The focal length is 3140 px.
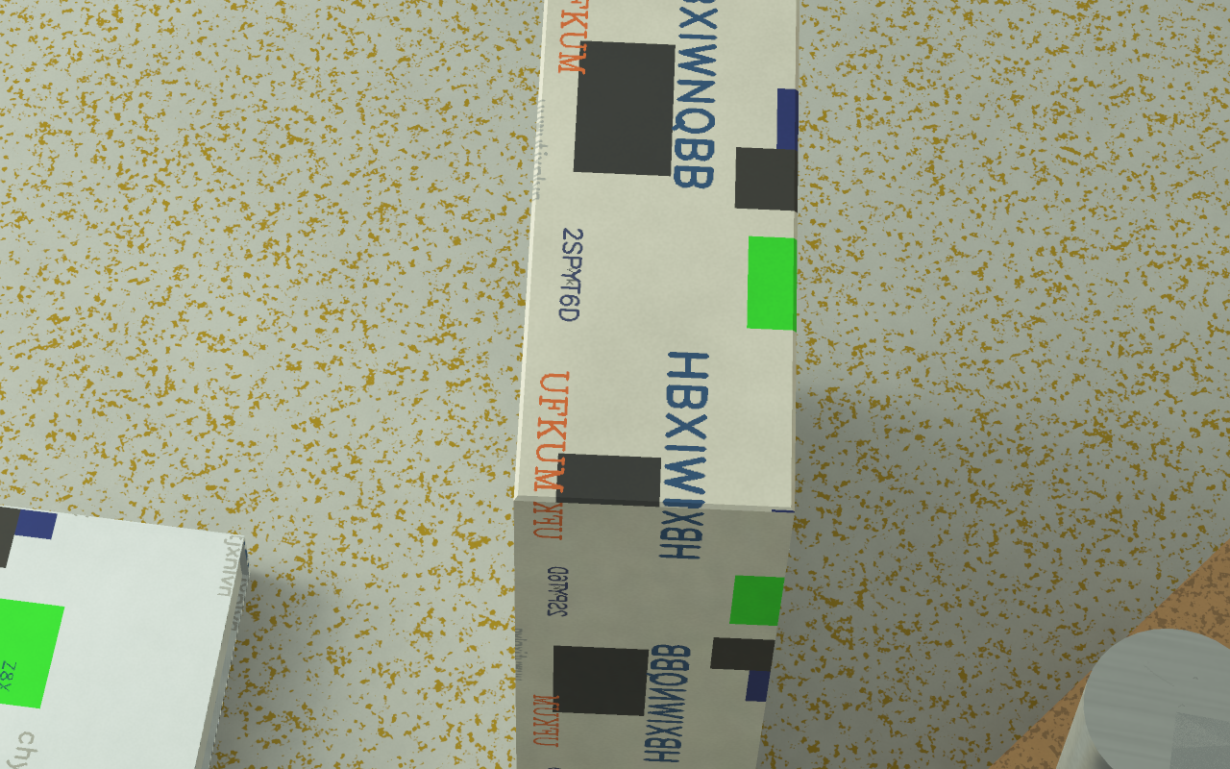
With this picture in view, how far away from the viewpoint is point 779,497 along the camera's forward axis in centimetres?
62.4

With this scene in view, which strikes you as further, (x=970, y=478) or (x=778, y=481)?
(x=970, y=478)

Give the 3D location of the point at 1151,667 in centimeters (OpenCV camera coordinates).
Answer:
(6.4, 3.4, 37.5)

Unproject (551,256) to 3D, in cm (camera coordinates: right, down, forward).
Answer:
(-1.3, -2.7, 65.2)

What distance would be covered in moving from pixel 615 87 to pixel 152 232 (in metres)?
0.36

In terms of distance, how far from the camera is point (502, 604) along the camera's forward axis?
0.94 m

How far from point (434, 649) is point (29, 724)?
121mm

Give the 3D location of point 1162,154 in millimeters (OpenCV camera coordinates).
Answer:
(180, -75, 1029)

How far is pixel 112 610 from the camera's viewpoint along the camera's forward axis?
2.982 feet

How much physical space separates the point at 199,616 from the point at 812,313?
0.725ft

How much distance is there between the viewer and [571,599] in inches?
25.99

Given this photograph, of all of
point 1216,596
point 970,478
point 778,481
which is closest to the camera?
point 778,481

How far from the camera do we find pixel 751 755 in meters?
0.73

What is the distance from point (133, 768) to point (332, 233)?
203 mm

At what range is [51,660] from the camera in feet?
2.95

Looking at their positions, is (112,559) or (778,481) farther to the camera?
(112,559)

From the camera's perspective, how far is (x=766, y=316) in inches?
25.43

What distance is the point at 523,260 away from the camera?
1002mm

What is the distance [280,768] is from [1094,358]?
0.939 feet

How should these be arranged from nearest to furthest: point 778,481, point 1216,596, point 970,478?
point 778,481, point 1216,596, point 970,478

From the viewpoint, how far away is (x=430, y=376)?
979 mm

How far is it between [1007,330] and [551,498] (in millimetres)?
396

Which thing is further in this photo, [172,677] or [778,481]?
[172,677]
